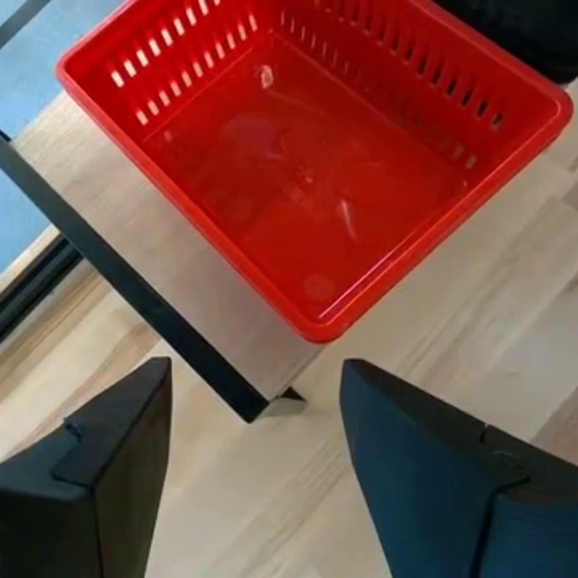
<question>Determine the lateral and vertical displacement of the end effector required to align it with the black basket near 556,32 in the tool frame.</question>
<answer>Shift 10.8 centimeters right and 8.0 centimeters up.</answer>
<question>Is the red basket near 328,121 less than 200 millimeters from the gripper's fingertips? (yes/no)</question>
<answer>yes</answer>
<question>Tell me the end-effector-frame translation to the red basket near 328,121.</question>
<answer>Move the gripper 3.9 centimeters right, 4.8 centimeters up and 15.4 centimeters forward.</answer>
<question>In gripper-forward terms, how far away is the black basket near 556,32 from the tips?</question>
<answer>I'd say 10.4 centimeters.</answer>
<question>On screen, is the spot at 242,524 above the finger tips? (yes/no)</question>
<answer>No.</answer>
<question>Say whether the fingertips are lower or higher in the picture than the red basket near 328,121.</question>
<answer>In the picture, the fingertips appear lower than the red basket near 328,121.</answer>
